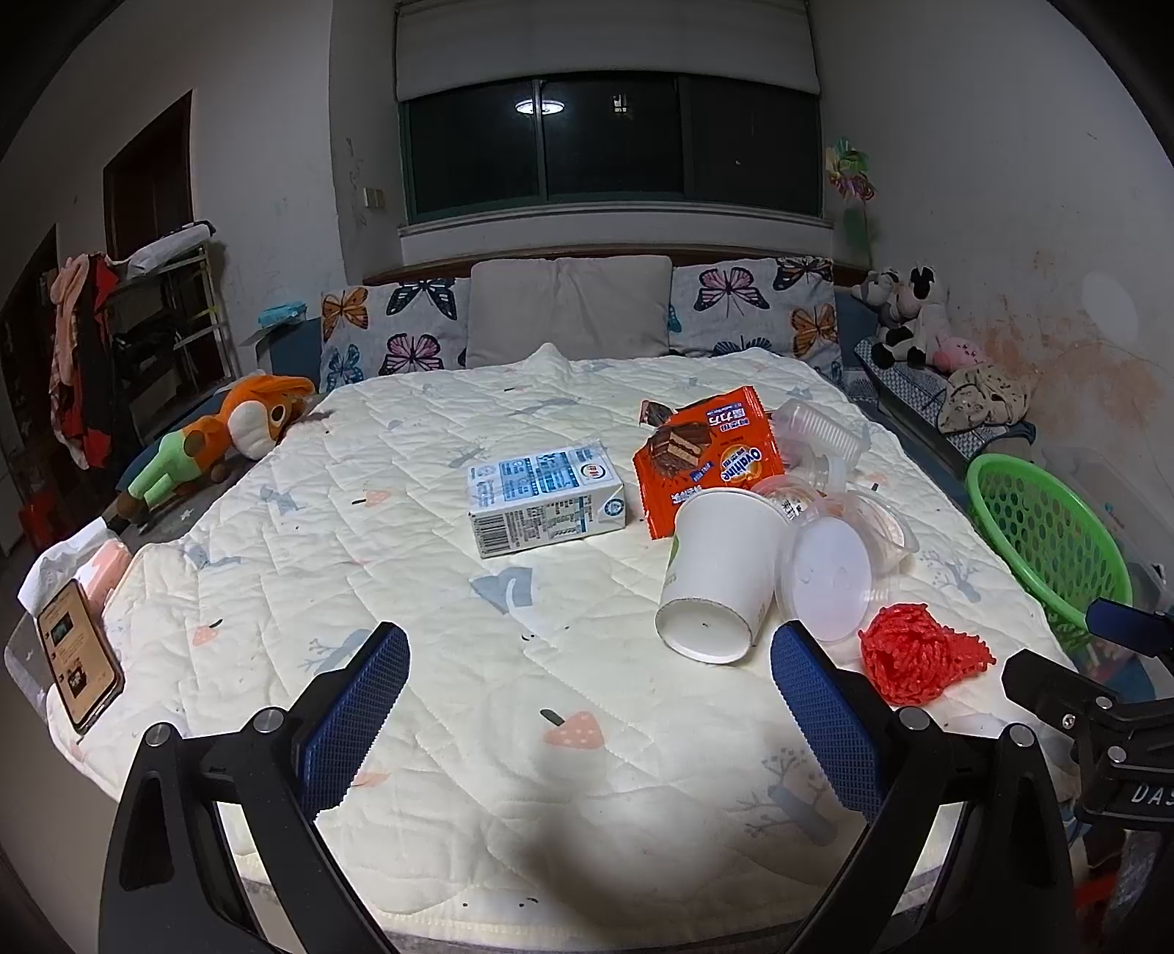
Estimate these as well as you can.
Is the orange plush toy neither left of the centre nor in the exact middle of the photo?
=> No.
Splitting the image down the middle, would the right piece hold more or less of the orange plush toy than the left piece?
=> Less.
